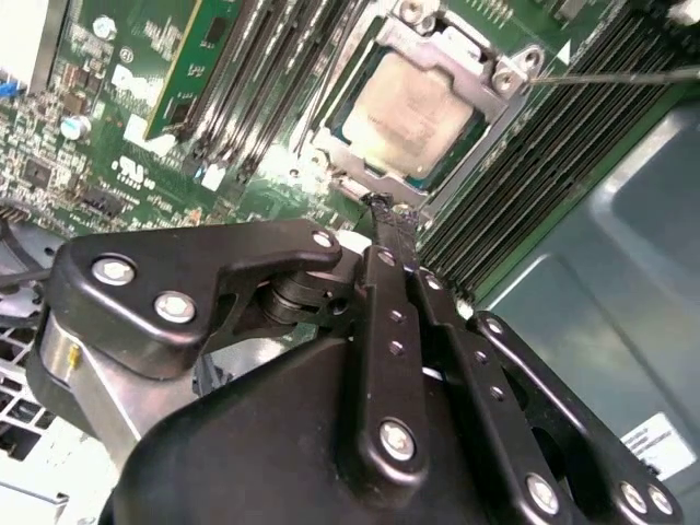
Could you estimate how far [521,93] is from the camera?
0.18m

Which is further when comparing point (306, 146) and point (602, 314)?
point (306, 146)

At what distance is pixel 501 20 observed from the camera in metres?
0.16

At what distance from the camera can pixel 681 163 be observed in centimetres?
17.0

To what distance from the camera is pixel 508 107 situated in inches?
7.05

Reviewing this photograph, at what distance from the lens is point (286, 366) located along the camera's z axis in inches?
2.99

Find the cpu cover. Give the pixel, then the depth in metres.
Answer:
(434, 41), 0.163 metres

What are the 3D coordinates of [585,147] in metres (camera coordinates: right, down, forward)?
(0.103, -0.049, 0.188)

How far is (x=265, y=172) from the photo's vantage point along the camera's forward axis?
198 millimetres

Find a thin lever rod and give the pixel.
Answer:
[613, 76]

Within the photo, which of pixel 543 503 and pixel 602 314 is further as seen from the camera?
pixel 602 314

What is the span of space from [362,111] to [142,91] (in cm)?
9.3

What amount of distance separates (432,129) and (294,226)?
0.307ft

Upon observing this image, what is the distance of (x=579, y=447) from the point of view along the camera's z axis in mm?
93

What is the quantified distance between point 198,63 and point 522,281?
0.568ft

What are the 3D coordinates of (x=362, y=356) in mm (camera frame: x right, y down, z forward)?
(3, 17, 78)

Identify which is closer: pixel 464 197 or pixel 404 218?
pixel 404 218

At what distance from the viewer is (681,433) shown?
0.12m

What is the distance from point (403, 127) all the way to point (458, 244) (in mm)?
66
